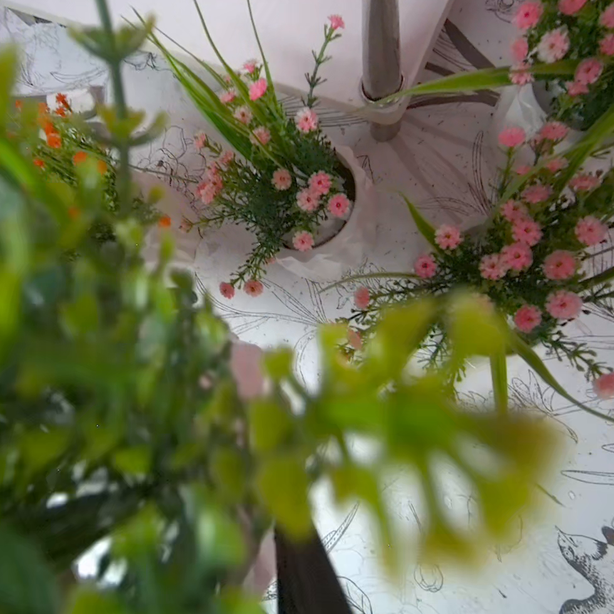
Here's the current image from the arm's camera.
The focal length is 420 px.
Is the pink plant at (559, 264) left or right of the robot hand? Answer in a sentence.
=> To grasp the pink plant at (559, 264), the jaws have to slide right.
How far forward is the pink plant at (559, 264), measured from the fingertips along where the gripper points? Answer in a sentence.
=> In the pointing direction, the distance still to close between the jaws and the pink plant at (559, 264) is 84 mm.
